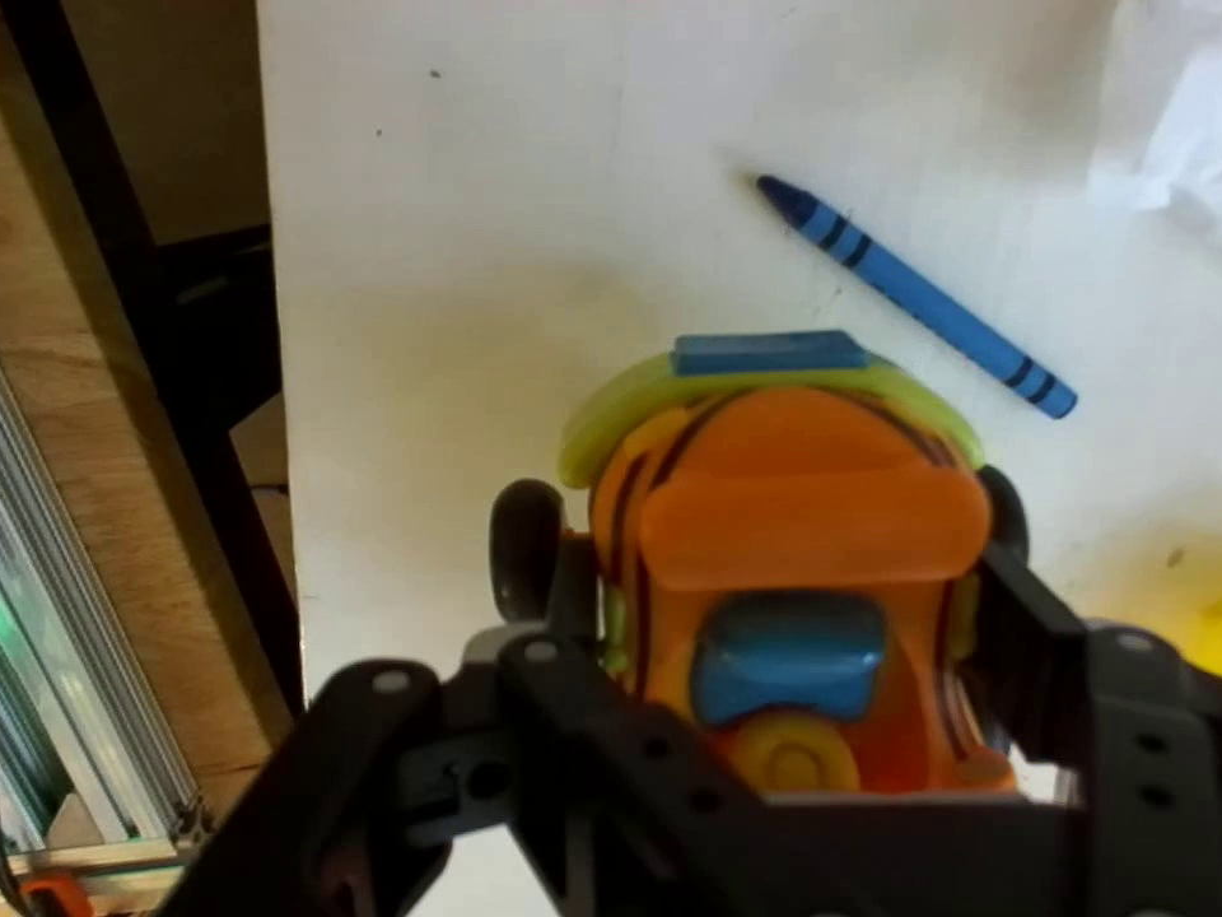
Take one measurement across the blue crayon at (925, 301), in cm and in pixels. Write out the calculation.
Real span ≈ 8.7 cm
Edges: (756, 176), (1071, 410)
Span in pixels = √((1071 - 756)² + (410 - 176)²) = 392 px
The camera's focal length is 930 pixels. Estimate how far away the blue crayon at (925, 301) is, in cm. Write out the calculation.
Distance from the camera = focal length · real span / span in pixels = 930 · 8.7 / 392 = 20.6 cm
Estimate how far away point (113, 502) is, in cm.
45.0
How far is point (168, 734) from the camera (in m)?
0.50
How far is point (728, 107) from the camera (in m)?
0.19
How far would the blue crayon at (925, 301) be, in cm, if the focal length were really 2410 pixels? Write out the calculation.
Distance from the camera = focal length · real span / span in pixels = 2410 · 8.7 / 392 = 53.5 cm
